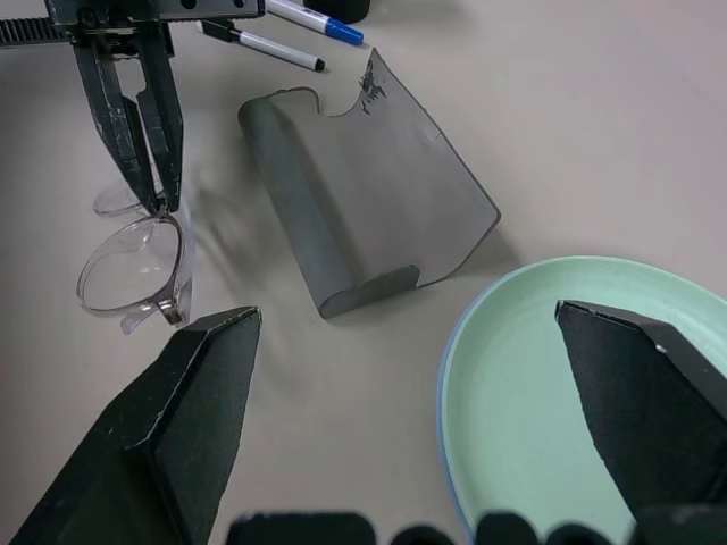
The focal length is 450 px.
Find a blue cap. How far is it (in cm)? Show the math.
Pixel: (339, 31)
Opposite edges: (326, 25), (363, 40)
Size in the image = sqrt((363 - 326)^2 + (40 - 25)^2) = 40 px
Real size ≈ 3.0 cm
Distance from the camera = focal length * real size / size in the image = 450 * 3.0 / 40 = 33.8 cm
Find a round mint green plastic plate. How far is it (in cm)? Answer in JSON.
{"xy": [518, 451], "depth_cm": 19.9}
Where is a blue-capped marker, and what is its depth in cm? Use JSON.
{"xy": [311, 19], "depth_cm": 33.7}
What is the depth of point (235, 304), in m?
0.217
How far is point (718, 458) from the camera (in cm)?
6.1
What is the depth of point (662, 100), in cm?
35.0
